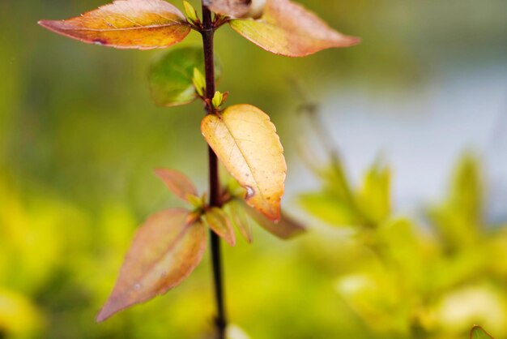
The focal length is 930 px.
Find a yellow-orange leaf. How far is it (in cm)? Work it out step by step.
Pixel: (249, 154)
Edges: (226, 109), (279, 216)
Size in the image = √((279 - 226)² + (216 - 109)²) = 119 px
Real size ≈ 2.7 cm
Depth = focal length × real size / size in the image = 930 × 2.7 / 119 = 21.1 cm
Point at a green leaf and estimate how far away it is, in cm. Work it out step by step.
Pixel: (461, 207)
Edges: (452, 250), (471, 156)
Size in the image = √((471 - 452)² + (250 - 156)²) = 96 px
Real size ≈ 3.4 cm
Depth = focal length × real size / size in the image = 930 × 3.4 / 96 = 32.9 cm
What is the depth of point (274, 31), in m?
0.228
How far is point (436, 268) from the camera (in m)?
0.306
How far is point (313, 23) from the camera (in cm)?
23.5
